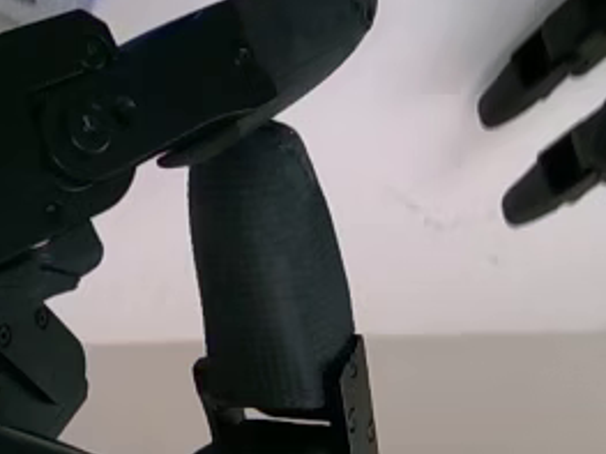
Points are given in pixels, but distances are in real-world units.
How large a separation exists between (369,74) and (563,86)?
0.399 ft

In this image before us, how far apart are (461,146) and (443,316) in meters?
0.28

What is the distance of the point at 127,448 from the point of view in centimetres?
68.9

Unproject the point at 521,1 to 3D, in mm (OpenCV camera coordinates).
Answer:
(99, -103, 439)

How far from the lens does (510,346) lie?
885mm

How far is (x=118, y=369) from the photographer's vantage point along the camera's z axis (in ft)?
2.21

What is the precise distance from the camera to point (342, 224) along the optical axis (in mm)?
591

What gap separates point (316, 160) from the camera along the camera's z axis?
0.51 m

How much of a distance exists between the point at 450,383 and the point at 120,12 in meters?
0.57

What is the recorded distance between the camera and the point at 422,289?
72.4 centimetres

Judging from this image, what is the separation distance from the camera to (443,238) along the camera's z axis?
651mm

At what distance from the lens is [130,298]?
23.64 inches

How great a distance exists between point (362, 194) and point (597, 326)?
470mm

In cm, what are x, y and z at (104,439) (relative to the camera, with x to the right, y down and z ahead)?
(-15.3, 16.4, 68.0)

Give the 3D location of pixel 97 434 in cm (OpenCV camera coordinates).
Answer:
(-15.8, 16.0, 67.8)

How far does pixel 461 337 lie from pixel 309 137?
428 mm

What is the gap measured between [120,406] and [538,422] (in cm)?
40.7

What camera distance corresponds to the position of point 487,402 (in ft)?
2.81
